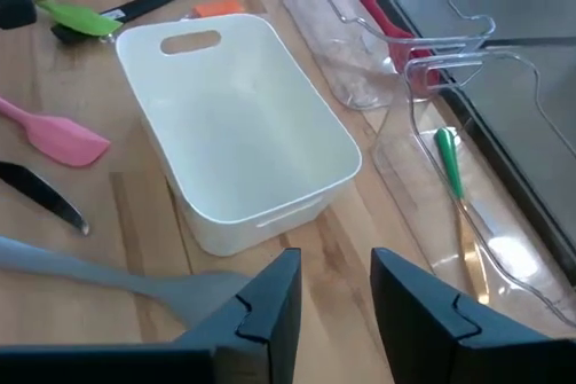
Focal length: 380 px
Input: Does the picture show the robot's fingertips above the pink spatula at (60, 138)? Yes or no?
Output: No
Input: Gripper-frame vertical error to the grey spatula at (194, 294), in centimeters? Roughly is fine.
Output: 11 down
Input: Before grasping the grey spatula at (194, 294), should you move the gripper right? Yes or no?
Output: No
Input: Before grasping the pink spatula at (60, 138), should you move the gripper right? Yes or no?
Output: No
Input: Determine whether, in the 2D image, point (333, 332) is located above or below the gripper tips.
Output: Below
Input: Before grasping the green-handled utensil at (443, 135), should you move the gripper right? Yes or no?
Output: Yes
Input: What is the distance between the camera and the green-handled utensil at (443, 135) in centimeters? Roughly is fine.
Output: 44
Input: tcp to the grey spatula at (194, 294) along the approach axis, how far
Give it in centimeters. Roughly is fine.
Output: 15
